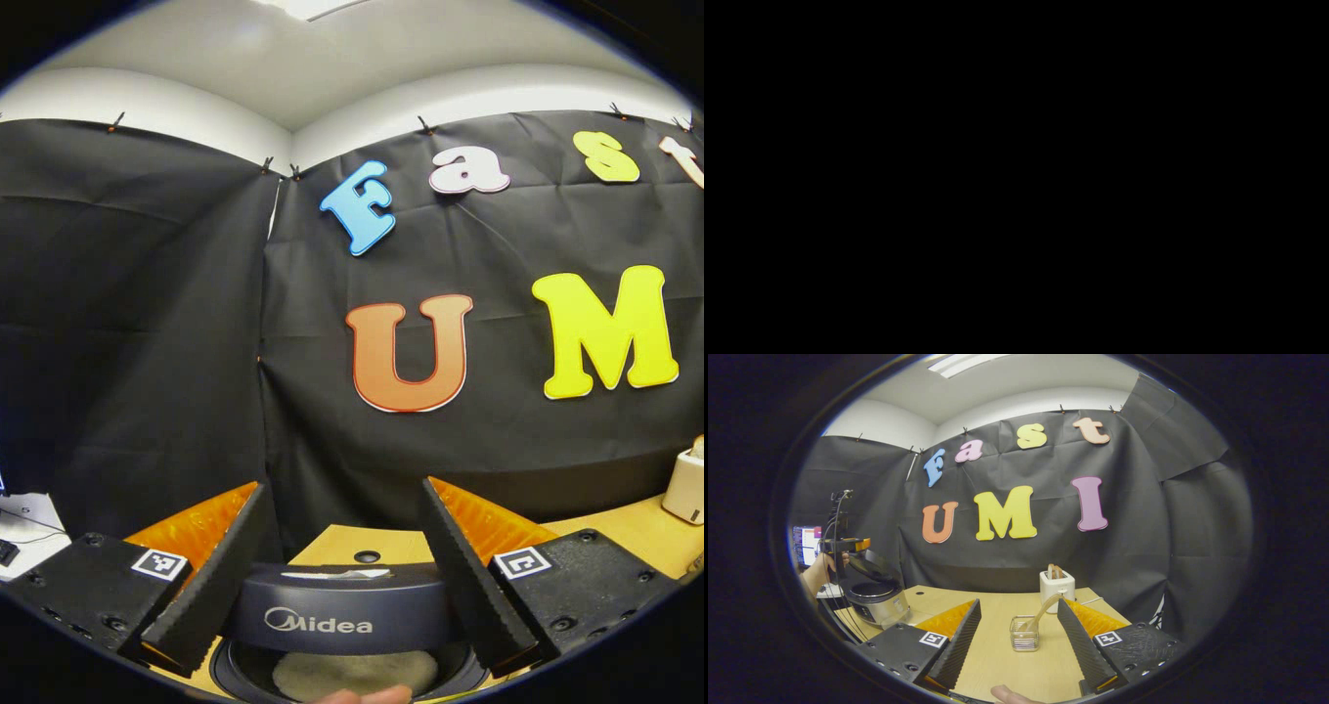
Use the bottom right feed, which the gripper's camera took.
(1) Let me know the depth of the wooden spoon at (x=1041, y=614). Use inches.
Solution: 14.7 in or so.
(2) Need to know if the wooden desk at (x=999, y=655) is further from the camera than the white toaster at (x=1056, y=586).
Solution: No
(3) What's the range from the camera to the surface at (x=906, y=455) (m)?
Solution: That's 1.150 m.
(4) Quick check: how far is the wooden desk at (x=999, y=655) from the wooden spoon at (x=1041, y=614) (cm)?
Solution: Roughly 17.8 cm.
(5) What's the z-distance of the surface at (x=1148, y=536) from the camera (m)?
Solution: Approximately 0.615 m.
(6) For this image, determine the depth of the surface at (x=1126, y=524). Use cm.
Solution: About 67.1 cm from the camera.
